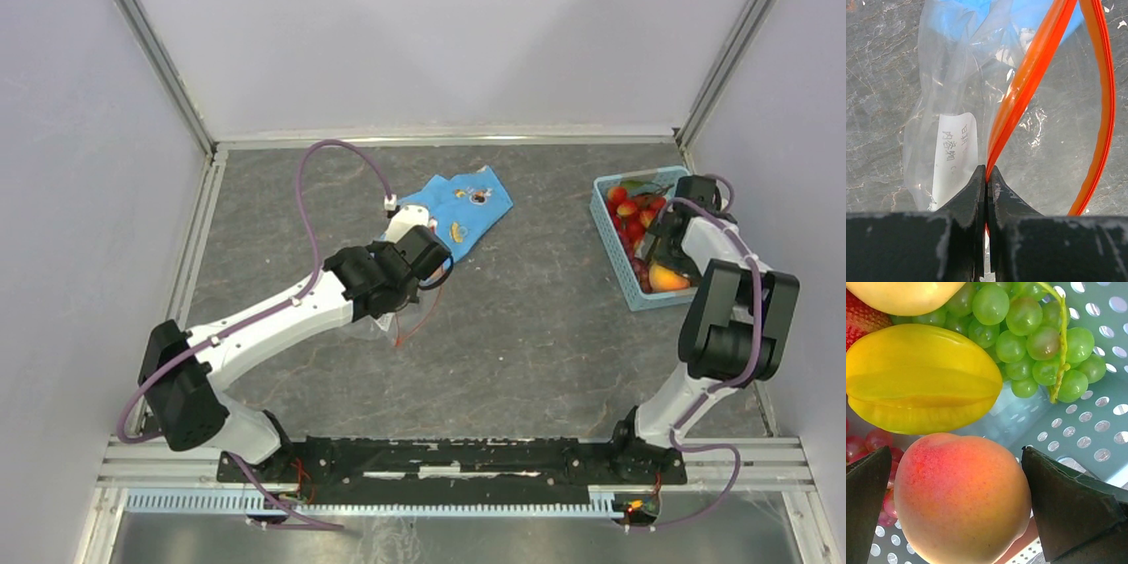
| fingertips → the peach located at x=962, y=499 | 6 centimetres |
